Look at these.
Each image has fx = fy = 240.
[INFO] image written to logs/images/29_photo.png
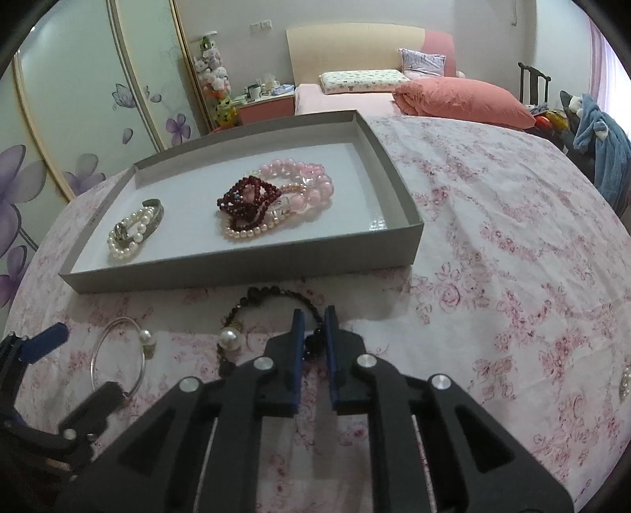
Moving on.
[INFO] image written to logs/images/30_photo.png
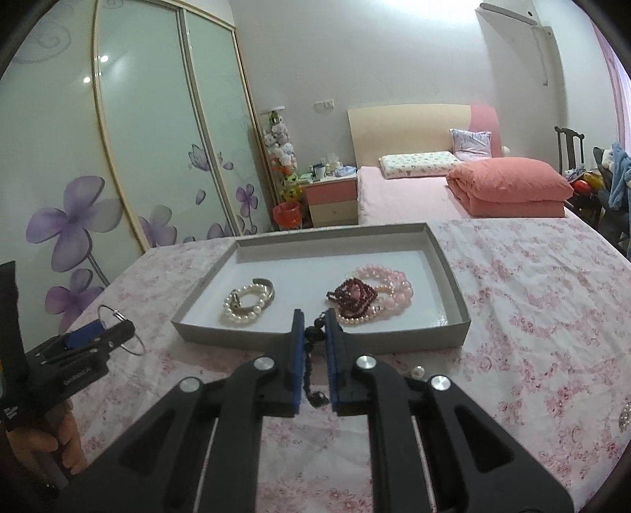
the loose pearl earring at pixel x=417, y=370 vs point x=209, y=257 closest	The loose pearl earring at pixel x=417, y=370
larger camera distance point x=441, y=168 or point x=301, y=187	Point x=301, y=187
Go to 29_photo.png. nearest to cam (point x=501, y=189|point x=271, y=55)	Point x=501, y=189
